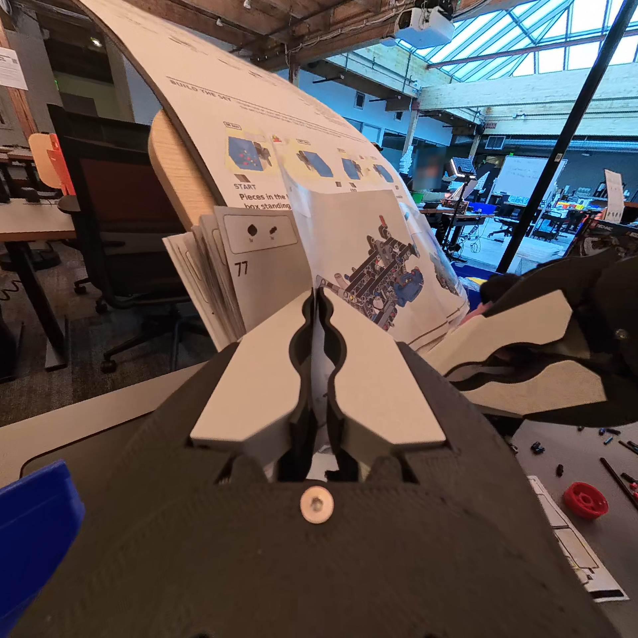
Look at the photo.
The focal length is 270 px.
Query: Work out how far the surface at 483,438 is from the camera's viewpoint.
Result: ~6.4 cm
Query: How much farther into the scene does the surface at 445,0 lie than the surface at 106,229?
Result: ~227.5 cm
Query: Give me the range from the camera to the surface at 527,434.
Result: ~38.3 cm
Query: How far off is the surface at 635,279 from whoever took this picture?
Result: ~13.6 cm
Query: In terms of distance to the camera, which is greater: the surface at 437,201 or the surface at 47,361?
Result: The surface at 437,201
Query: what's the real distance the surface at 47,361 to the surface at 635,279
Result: ~197.6 cm
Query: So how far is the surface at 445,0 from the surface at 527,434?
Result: ~507.7 cm
